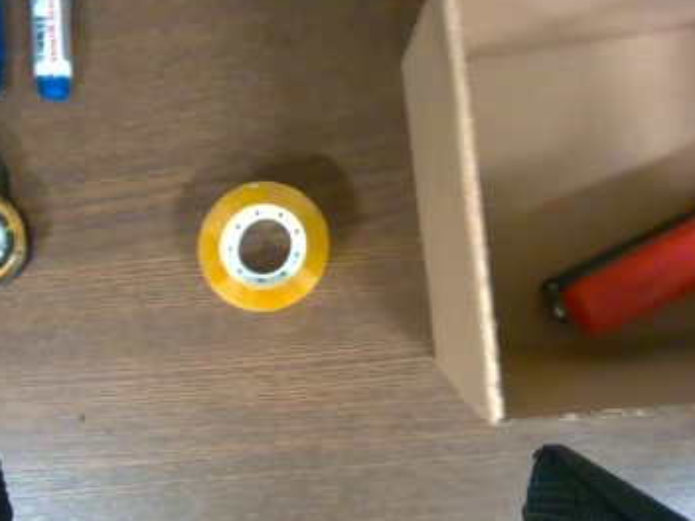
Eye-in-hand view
Give a pixel on a yellow tape roll, and its distance along the optical axis in centimeters. Don't guess: give 'n/a' if it isn't shown. Answer: column 263, row 243, 28.8 cm
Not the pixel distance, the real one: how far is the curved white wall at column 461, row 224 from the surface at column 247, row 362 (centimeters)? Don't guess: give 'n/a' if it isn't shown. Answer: n/a
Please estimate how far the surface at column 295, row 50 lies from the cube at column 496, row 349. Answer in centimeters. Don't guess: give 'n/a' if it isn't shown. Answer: n/a
Locate any box wall with one point. Don't guess: give 'n/a' if it isn't shown. Answer: column 453, row 194
